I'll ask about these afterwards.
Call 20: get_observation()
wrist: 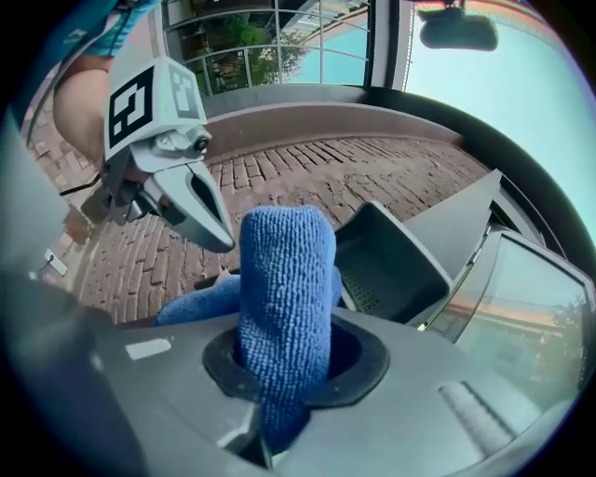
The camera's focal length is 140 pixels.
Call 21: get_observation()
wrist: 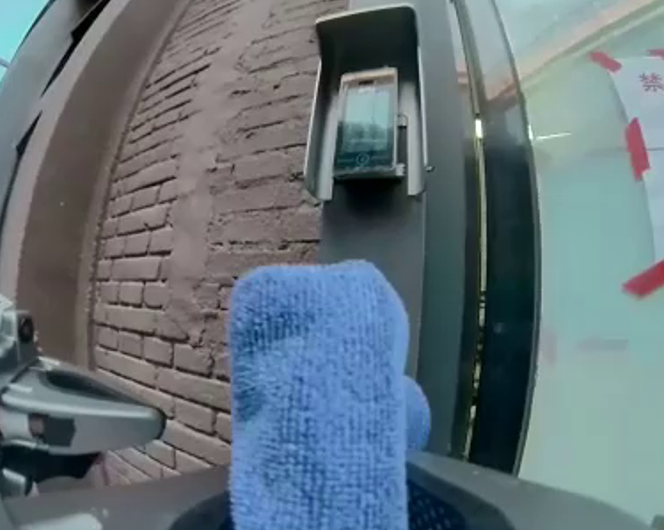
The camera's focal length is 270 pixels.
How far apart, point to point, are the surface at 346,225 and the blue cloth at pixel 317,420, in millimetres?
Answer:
Around 289 mm.
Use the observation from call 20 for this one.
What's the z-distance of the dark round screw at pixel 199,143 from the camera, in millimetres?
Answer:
Around 112 mm.
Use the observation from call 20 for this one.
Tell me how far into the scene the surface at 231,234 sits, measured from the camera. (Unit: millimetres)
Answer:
Around 150 mm.
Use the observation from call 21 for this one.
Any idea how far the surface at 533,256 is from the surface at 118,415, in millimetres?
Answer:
Around 526 mm.
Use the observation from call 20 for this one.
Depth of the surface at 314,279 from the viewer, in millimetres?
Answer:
Around 61 mm.
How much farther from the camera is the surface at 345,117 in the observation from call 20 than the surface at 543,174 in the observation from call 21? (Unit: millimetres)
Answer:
410 mm.
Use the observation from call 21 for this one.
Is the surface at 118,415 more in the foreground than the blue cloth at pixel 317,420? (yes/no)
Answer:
No.
